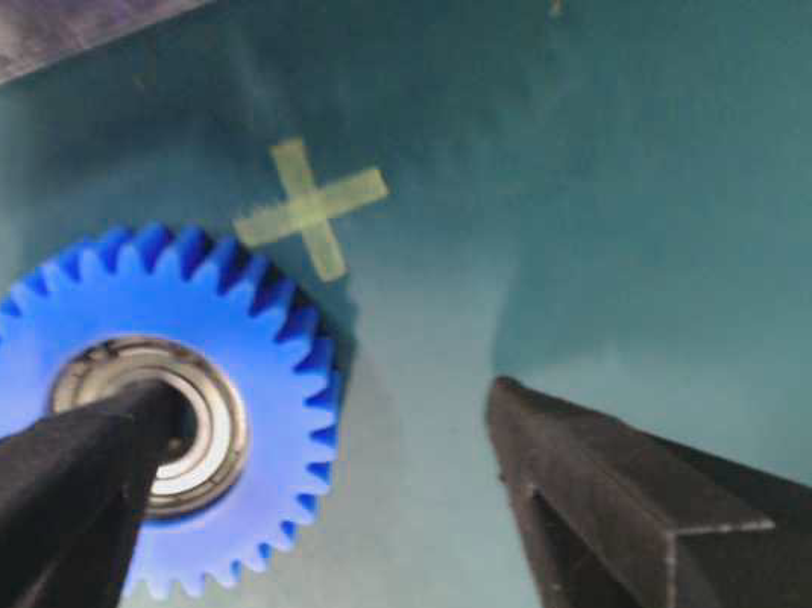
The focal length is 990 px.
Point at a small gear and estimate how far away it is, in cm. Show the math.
Pixel: (252, 349)
Opposite edges: (27, 275), (312, 520)
Apparent size = √((312 - 27)² + (520 - 275)²) = 376 px
True size ≈ 6.2 cm
Distance = focal length × true size / apparent size = 990 × 6.2 / 376 = 16.3 cm
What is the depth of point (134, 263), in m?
0.15
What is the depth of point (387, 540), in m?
0.19
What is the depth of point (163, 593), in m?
0.17
